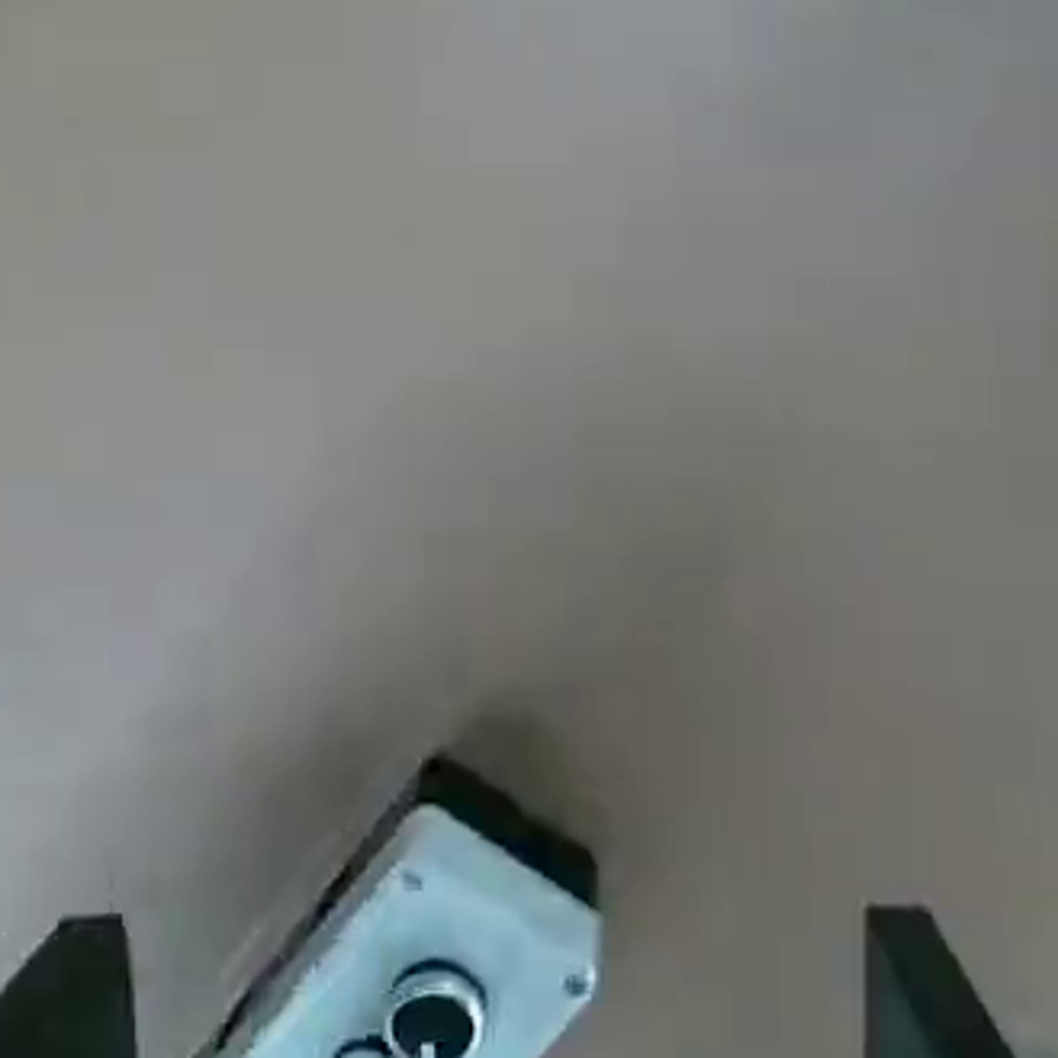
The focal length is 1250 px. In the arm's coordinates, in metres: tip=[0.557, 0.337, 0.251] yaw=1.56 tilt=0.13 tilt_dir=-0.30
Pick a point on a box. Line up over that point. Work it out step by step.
Box: at (387, 1024)
Going straight down, the gripper lands at: (579, 473)
Offset right in the image ≈ -0.054 m
Offset up in the image ≈ -0.145 m
Image right, in the arm's axes = (cos(yaw), sin(yaw)) = (cos(1.56), sin(1.56)) = (0.011, 1.000)
Image up, in the arm's axes = (-sin(yaw), cos(yaw)) = (-1.000, 0.011)
Move = offset right · image right + offset up · image up = -0.054 · (0.011, 1.000) + (-0.145) · (-1.000, 0.011) = (0.144, -0.056) m
Goal = tip + move = (0.557, 0.337) + (0.144, -0.056) = (0.701, 0.281) m
Distance to move = √(0.144² + (-0.056)²) = 0.155 m
Lined up before the move (within 0.02 m)? 0.155 ≥ 0.02, so no
